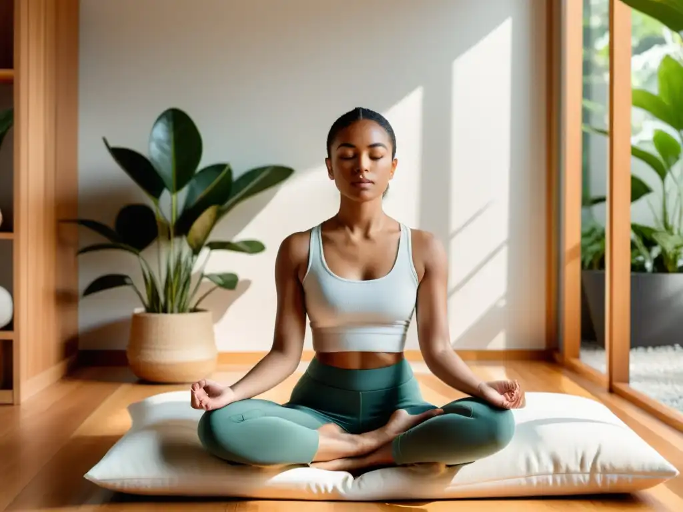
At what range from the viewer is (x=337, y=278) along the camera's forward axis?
1.83 metres

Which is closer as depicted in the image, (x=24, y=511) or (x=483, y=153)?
(x=24, y=511)

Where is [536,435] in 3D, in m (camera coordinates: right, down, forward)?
(0.45, 0.41, 1.83)

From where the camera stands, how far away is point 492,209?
3711mm

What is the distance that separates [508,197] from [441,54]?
28.7 inches

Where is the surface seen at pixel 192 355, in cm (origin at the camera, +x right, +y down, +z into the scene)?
(-60, 40, 319)

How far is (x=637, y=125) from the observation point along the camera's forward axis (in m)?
3.50

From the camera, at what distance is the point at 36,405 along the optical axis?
2.74 m

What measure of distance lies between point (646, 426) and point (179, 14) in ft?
8.54

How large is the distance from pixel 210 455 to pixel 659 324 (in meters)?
2.49

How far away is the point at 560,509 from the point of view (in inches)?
65.6

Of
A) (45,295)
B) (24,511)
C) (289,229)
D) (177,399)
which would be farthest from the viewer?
(289,229)

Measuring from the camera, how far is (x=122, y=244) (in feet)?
11.1

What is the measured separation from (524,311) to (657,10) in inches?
84.6

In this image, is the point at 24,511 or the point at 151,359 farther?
the point at 151,359

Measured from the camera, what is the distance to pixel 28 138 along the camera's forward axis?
9.45 ft

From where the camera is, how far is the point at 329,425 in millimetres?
1790

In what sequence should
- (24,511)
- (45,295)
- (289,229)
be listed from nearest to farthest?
(24,511) → (45,295) → (289,229)

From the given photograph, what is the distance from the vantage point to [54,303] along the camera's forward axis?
322 centimetres

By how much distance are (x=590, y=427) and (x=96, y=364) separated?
2.45 metres

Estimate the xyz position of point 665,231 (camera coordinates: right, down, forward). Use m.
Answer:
(1.43, -0.11, 3.51)

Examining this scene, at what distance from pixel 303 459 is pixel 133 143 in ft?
7.46

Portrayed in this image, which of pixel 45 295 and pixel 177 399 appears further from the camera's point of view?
pixel 45 295
